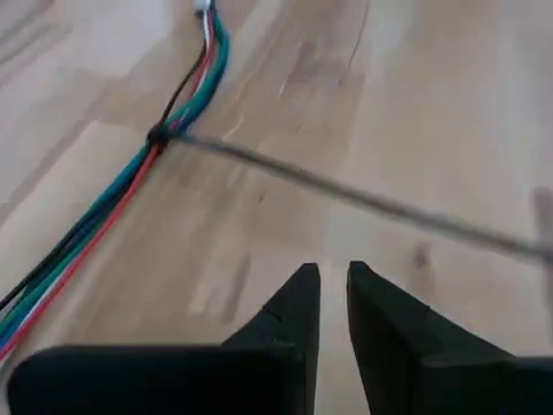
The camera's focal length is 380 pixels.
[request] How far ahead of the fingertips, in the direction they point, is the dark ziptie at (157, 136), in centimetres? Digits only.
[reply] 9.2
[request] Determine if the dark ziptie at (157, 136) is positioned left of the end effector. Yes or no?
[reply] Yes.
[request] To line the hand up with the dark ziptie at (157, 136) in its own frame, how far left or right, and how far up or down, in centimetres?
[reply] 8.0 left, then 2.4 up
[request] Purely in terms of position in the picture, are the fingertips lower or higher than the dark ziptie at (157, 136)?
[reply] Lower.
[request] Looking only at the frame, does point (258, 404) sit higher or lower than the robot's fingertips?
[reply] Lower.
